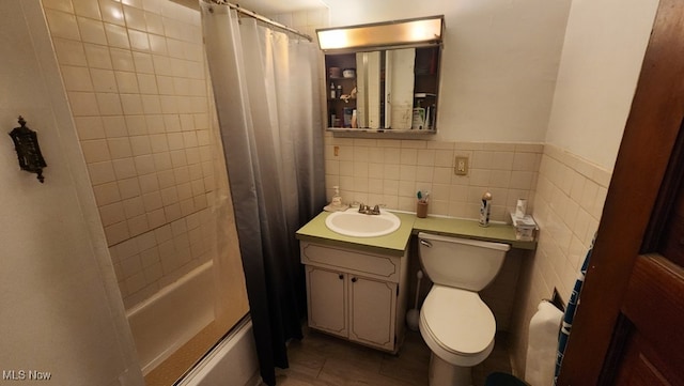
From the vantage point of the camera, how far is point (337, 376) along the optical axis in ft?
5.34

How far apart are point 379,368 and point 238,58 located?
6.08ft

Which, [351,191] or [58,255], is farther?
[351,191]

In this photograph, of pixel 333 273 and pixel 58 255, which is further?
pixel 333 273

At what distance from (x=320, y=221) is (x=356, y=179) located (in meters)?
0.42

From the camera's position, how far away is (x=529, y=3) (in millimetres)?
1386

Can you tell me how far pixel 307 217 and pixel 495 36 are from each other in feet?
5.11

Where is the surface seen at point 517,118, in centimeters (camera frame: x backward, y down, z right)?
(-154, -42, 99)

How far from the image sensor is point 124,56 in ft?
4.81

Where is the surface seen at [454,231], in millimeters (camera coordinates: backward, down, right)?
(-1612, 227, 664)

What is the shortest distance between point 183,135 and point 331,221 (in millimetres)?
1143

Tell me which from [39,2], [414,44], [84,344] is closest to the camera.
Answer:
[39,2]

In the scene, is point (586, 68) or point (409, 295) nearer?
point (586, 68)

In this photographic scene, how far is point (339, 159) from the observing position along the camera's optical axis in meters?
1.97

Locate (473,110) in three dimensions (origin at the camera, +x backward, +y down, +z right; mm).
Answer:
(-1605, -483, 774)

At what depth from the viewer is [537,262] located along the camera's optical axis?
4.73 feet

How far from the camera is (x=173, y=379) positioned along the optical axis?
1.48 metres

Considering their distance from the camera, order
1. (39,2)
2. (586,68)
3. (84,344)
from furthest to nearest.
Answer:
(586,68) → (84,344) → (39,2)

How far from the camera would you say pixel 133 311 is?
160 cm

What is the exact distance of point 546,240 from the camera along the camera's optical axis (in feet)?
4.37

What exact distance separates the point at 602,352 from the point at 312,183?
162 centimetres

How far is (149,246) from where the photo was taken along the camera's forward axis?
5.59 ft

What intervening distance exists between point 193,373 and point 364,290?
923mm
